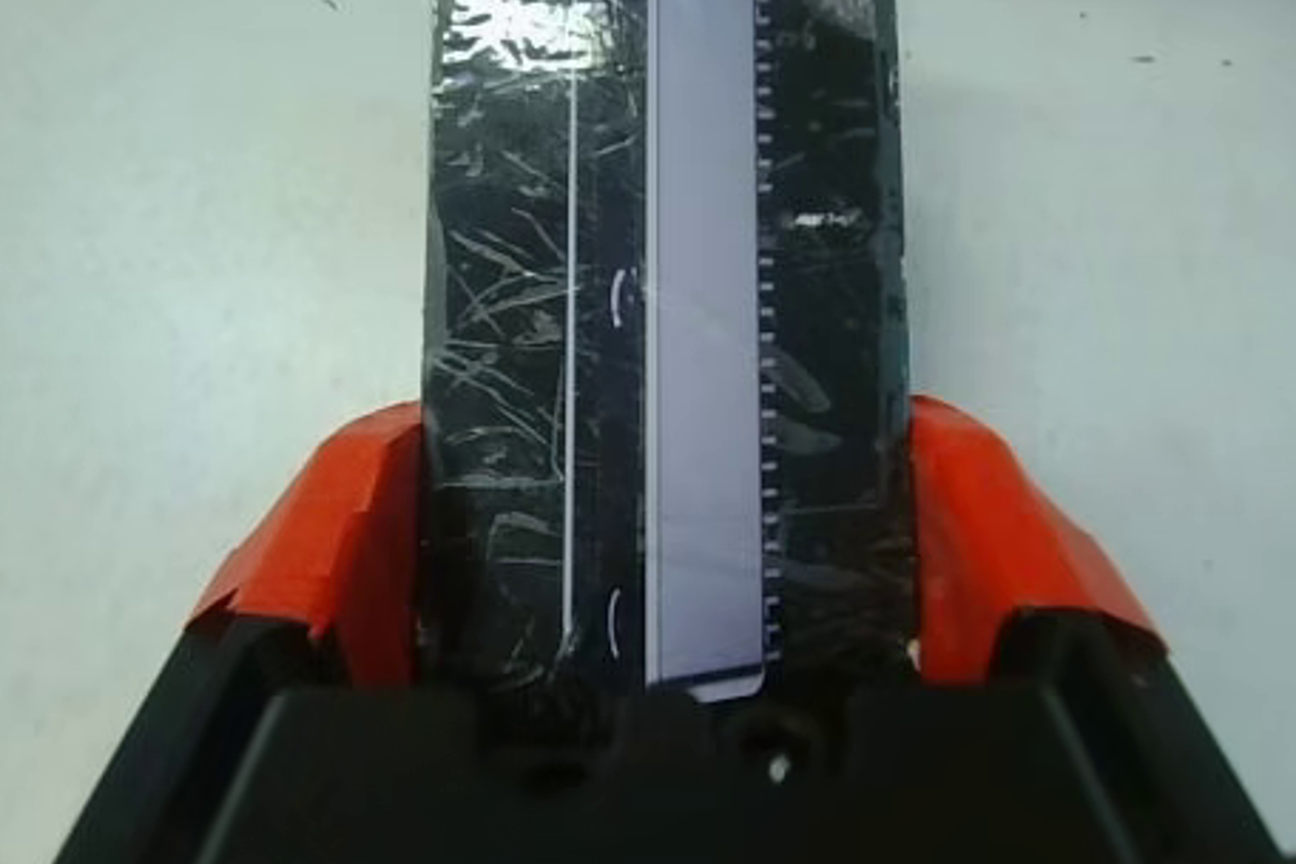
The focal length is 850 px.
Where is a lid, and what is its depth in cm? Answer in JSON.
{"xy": [663, 271], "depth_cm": 10.9}
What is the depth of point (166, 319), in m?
0.146
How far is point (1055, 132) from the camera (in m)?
0.162
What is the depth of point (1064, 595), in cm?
8.1
